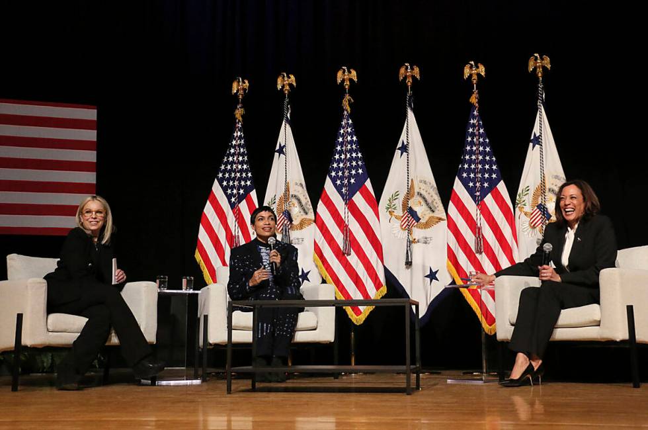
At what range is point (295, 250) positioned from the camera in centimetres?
448

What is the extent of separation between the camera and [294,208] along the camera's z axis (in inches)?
209

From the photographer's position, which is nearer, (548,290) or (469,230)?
(548,290)

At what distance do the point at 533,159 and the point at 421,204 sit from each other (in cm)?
86

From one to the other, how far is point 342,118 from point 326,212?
744 mm

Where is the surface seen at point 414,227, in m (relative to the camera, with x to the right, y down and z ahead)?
(0.65, 0.09, 5.14)

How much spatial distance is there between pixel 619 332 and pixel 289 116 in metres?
3.12

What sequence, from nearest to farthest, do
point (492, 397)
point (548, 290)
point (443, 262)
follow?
point (492, 397)
point (548, 290)
point (443, 262)

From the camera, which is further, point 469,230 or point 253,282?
point 469,230

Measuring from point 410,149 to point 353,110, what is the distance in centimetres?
71

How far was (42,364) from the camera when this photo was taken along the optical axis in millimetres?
5277

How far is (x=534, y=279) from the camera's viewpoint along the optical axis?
4.11 meters

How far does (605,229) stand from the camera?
12.6 ft

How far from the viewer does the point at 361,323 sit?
16.5 ft

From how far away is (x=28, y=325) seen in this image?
143 inches

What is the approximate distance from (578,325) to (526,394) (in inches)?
30.0

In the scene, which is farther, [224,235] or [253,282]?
[224,235]

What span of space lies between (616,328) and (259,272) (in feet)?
6.09

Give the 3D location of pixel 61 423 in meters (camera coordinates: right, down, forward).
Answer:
(-0.78, 0.62, 2.12)

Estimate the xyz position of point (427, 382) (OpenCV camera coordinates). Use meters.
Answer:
(0.58, 0.93, 4.00)

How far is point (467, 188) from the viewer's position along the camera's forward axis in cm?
518

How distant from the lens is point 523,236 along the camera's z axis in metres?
4.98

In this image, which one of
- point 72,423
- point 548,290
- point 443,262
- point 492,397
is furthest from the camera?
point 443,262
